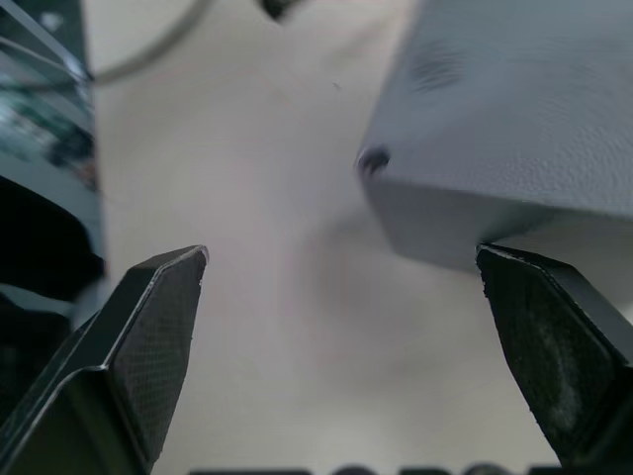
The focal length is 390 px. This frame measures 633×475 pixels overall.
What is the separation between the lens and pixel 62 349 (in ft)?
0.196

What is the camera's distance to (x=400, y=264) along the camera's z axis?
141 millimetres

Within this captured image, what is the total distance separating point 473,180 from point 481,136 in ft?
0.038

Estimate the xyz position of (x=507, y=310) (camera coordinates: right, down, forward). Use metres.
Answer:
(0.043, 0.017, 0.083)

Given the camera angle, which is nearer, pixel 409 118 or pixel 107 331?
pixel 107 331

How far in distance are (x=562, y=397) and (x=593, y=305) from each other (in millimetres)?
17

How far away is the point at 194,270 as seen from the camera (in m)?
0.093

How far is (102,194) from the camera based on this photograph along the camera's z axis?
0.782 feet

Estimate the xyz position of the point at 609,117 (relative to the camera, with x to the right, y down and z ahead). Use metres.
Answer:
(0.062, -0.025, 0.079)

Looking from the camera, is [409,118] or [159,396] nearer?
[159,396]

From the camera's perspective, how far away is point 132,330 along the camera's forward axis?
6.2 cm

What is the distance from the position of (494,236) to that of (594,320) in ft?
0.133

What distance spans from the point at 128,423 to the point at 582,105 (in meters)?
0.108

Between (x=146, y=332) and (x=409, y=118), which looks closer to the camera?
(x=146, y=332)

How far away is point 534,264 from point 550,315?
0.010 meters

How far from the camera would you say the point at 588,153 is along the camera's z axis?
0.257 feet

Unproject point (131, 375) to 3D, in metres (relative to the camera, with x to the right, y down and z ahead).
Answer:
(-0.029, 0.023, 0.061)

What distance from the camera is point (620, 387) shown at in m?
0.055

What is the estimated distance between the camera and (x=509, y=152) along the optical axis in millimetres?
85

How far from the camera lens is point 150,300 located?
0.068 metres

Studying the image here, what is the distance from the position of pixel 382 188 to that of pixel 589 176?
4.5cm
